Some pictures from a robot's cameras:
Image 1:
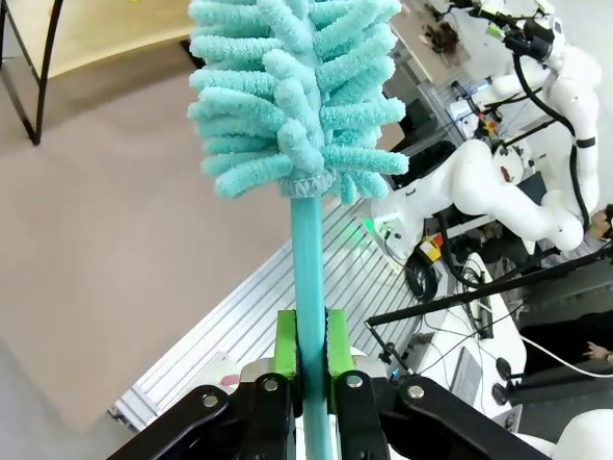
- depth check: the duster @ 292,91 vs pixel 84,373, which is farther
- Pixel 84,373
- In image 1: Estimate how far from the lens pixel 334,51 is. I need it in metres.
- About 0.11 m
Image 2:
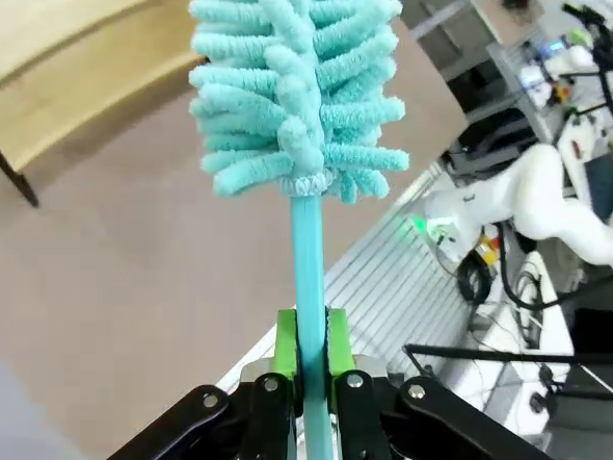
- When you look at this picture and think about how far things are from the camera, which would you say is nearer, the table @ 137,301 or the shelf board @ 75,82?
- The shelf board
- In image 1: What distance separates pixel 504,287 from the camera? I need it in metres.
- About 0.64 m
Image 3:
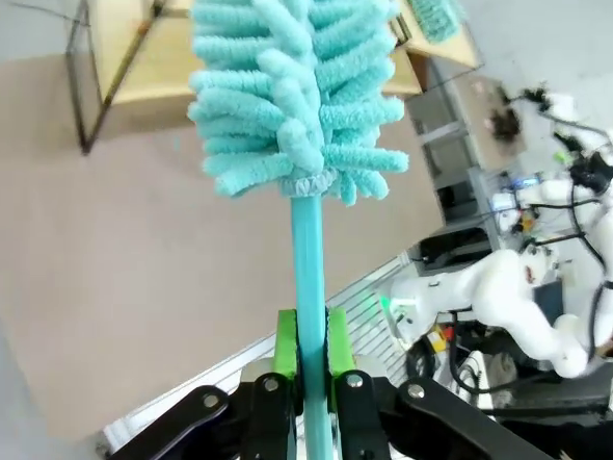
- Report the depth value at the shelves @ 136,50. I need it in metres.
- About 0.32 m
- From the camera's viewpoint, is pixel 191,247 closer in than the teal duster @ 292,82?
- Nope
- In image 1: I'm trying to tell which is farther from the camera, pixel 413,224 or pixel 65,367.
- Pixel 413,224
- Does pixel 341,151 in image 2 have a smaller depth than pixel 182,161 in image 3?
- Yep
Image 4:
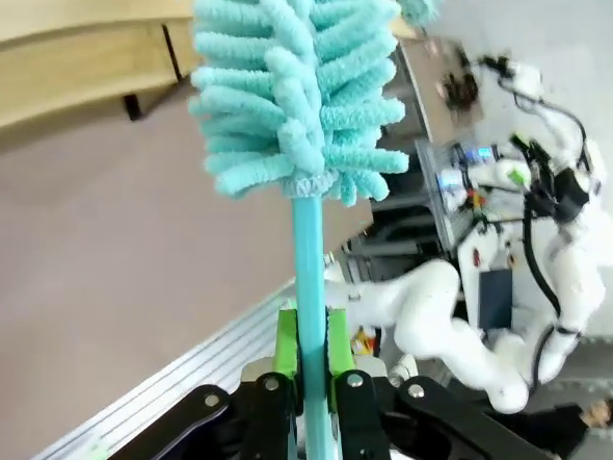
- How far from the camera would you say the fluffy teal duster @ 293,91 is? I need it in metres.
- About 0.10 m
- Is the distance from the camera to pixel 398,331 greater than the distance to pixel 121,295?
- Yep
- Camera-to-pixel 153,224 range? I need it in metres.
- About 0.59 m
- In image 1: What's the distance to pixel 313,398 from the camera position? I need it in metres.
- About 0.13 m
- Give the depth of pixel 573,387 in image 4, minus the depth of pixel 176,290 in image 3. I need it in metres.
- 2.04 m
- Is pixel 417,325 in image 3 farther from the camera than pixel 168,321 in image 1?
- Yep
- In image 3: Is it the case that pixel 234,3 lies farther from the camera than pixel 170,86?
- Nope
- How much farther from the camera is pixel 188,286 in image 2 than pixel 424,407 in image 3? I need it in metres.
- 0.49 m
